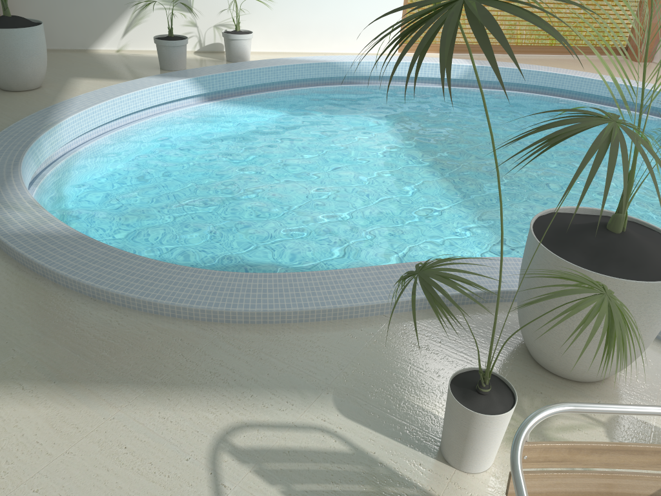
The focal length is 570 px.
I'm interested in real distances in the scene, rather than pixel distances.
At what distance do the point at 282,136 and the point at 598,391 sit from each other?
4249mm

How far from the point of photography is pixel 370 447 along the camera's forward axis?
7.35ft

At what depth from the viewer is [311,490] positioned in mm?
2058

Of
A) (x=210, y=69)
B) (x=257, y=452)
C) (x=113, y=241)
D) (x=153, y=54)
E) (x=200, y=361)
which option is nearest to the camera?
(x=257, y=452)

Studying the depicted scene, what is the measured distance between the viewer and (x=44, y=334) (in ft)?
8.87

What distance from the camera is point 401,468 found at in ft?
7.10

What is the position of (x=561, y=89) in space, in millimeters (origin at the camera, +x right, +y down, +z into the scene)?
(3270, -2239, 8089)

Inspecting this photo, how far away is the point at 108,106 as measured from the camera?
5.66 m

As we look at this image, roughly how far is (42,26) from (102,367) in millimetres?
4790

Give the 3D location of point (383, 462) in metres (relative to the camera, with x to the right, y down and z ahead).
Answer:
(0.20, 0.82, 2.18)

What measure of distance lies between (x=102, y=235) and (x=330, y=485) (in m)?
2.71

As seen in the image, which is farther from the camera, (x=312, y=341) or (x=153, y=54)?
(x=153, y=54)

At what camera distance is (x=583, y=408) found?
4.85ft

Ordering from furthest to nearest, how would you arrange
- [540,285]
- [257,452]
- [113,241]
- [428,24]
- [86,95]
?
[86,95] > [113,241] > [540,285] > [257,452] > [428,24]

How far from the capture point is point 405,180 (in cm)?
520

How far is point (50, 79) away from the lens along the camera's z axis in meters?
6.44

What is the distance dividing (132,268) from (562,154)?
4733 millimetres

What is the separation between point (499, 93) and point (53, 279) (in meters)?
6.79

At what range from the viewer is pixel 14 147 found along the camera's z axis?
4458 mm

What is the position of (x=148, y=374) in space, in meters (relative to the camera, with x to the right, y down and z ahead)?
(-0.80, 0.55, 2.52)

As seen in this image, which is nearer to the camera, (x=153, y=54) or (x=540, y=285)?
(x=540, y=285)

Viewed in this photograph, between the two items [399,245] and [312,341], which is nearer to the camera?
[312,341]

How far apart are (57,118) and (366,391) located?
4.07m
